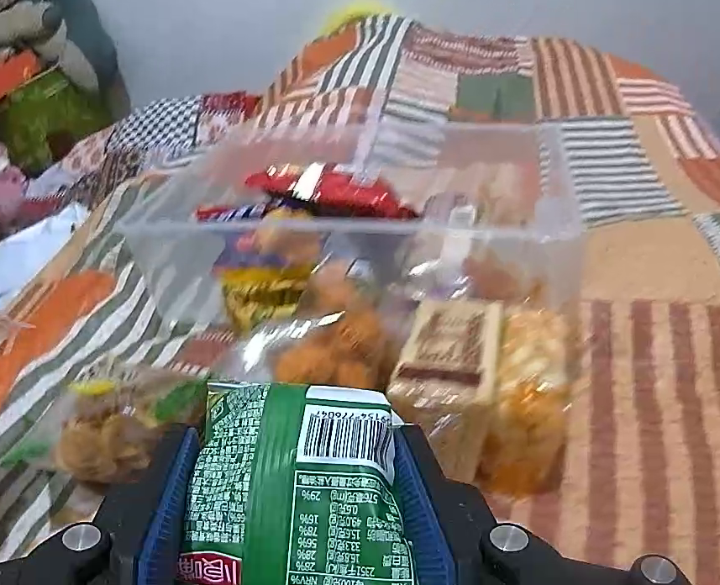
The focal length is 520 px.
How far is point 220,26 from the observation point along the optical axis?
5.019 ft

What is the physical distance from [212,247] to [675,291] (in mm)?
268

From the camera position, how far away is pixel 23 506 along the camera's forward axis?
206 mm

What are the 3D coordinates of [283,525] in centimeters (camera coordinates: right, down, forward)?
(-1.3, 4.3, 8.9)

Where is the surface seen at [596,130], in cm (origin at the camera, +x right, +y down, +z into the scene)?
(28.9, -19.4, 56.0)

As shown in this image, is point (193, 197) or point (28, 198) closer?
point (193, 197)

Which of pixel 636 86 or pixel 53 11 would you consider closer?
pixel 636 86

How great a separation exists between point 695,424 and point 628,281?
105mm

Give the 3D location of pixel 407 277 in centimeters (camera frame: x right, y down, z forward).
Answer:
(2.2, -0.7, 24.7)

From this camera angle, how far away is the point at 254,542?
0.087 m

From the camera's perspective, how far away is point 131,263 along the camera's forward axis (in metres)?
0.388

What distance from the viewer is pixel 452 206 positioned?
0.351 metres

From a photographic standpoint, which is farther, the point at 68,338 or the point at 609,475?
the point at 68,338

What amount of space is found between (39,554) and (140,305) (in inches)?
12.24

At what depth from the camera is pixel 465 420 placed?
0.571 feet

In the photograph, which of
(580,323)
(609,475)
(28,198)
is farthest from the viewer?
(28,198)

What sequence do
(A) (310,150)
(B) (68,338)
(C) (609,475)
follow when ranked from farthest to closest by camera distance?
(A) (310,150) → (B) (68,338) → (C) (609,475)

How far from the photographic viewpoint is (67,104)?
1.458 metres

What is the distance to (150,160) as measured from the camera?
1.033 metres

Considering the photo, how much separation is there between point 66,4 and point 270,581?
1936 millimetres

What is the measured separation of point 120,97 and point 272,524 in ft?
6.614

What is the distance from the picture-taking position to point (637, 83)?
614 mm

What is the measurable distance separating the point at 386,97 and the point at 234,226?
43.4cm
